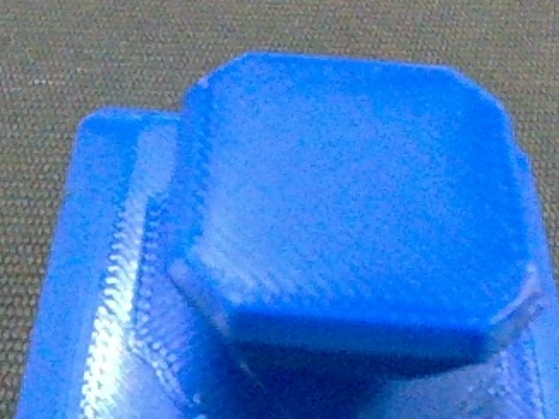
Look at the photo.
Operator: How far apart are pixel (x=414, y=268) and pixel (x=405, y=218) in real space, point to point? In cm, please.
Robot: around 0.5 centimetres
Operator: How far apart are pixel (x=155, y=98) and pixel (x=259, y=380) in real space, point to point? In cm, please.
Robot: around 11.6 centimetres
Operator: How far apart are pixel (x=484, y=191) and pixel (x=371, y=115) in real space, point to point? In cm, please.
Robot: around 1.3 centimetres
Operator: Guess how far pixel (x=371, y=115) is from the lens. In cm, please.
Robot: around 6.6 centimetres
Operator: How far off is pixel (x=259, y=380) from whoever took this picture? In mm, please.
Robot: around 60 millimetres
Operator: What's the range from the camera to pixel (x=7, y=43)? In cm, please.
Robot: around 17.8 centimetres
